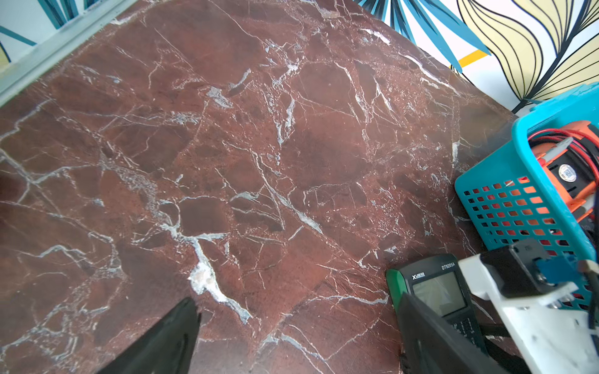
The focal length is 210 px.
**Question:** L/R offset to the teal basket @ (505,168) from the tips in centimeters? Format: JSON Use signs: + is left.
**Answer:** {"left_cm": -22.6}

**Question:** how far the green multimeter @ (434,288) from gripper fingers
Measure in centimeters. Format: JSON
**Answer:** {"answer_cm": 18.9}

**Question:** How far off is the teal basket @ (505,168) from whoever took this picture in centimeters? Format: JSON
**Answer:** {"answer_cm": 22.9}

